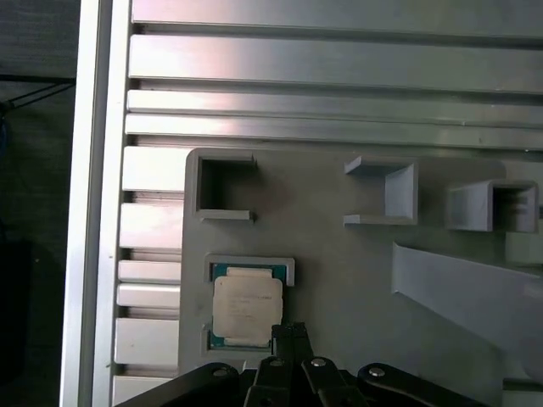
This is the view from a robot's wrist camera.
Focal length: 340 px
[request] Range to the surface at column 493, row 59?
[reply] 9.3 in
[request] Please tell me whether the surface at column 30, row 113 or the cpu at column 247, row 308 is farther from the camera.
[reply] the surface at column 30, row 113
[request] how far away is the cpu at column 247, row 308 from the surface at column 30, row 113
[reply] 48.6 in
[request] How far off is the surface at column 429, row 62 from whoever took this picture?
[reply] 9.3 in
